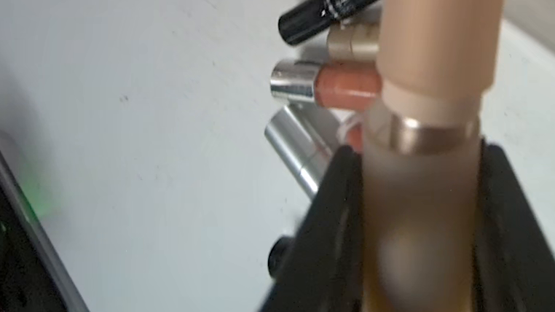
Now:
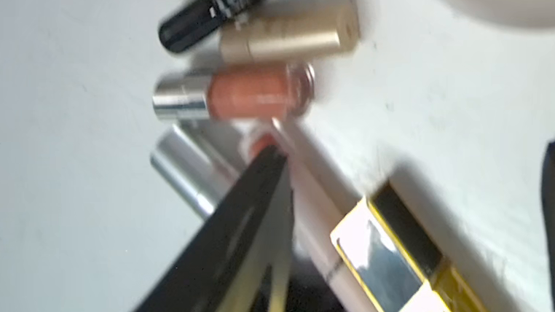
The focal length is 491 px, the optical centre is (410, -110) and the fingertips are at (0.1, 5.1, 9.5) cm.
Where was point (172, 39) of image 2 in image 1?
[288, 31]
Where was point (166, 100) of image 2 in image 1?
[280, 83]
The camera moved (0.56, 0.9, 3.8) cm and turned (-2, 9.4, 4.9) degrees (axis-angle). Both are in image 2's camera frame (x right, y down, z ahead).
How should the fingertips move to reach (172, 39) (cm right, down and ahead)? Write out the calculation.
In image 1: (288, 31)
Lens distortion: small
With the camera's turn undone = (288, 31) rotated by (2, -9.4, -4.9) degrees = (213, 34)
Disparity in x = 213 - 172 = 41 px
Pixels from centre = 213 - 410 = -197 px
Depth = (focal length * move right - pixels from centre * move ahead) / disparity = (491 * 0.56 - (-197) * 3.8) / 41 = (274.96 - (-748.6)) / 41 = 1023.56 / 41 = 25.0 cm
Right of the camera: about -12.1 cm
Down from the camera: about 7.1 cm
Offset = (right, down, depth) - fingertips = (-12.1, 7.1, 25.0) - (0.1, 5.1, 9.5) = (-12.2, 2.0, 15.5) cm
Would closing now pinch that exact spot? no
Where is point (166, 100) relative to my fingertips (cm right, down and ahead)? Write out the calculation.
In image 1: (280, 83)
Lens distortion: small
With the camera's turn undone = (280, 83) rotated by (2, -9.4, -4.9) degrees = (209, 88)
Disparity in x = 209 - 166 = 43 px
Pixels from centre = 209 - 410 = -201 px
Depth = (focal length * move right - pixels from centre * move ahead) / disparity = (491 * 0.56 - (-201) * 3.8) / 43 = (274.96 - (-763.8)) / 43 = 1038.76 / 43 = 24.2 cm
Right of the camera: about -12.1 cm
Down from the camera: about 9.7 cm
Offset = (right, down, depth) - fingertips = (-12.1, 9.7, 24.2) - (0.1, 5.1, 9.5) = (-12.2, 4.6, 14.7) cm
Would closing now pinch that exact spot? no
